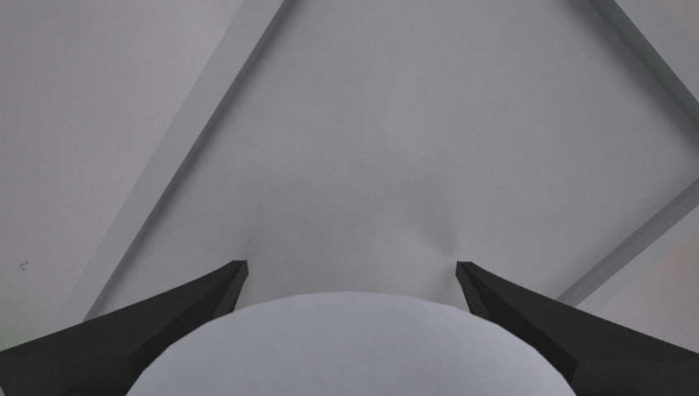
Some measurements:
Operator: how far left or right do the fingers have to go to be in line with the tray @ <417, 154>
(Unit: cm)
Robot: 2.0 right
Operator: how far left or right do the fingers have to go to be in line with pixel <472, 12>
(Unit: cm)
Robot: 3.2 right
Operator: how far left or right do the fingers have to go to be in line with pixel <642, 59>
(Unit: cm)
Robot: 8.1 right
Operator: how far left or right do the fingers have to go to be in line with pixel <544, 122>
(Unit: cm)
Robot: 5.8 right
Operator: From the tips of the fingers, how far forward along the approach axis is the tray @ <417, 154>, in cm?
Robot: 0.5
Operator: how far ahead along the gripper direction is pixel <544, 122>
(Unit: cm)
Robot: 0.6
